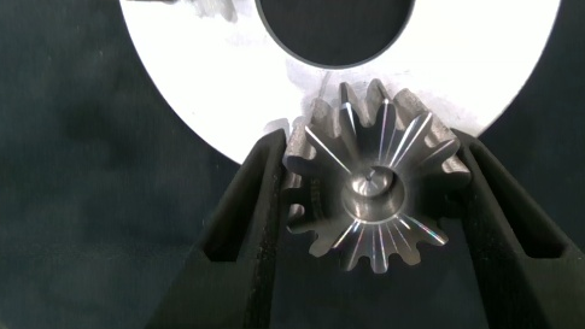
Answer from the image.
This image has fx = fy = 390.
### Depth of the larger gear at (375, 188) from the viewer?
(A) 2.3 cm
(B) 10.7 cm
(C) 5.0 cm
(B)

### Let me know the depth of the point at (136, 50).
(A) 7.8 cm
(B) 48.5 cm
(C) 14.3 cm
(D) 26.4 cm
(C)

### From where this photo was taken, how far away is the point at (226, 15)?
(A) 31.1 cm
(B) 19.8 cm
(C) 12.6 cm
(C)

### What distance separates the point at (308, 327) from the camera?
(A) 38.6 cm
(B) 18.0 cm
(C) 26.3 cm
(B)

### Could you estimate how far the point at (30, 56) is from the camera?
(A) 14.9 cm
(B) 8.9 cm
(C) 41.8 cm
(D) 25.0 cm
(A)

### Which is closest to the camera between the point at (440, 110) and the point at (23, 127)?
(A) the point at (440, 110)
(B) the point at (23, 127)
(A)

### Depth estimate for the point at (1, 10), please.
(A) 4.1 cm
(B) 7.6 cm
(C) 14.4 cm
(C)

